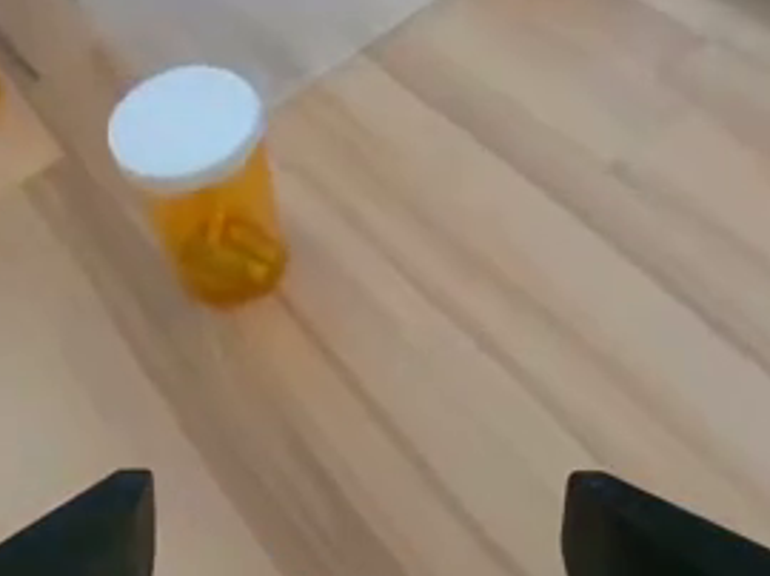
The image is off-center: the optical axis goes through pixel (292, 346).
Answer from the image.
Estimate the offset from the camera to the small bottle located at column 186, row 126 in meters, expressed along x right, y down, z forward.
[-0.028, -0.064, 0.266]

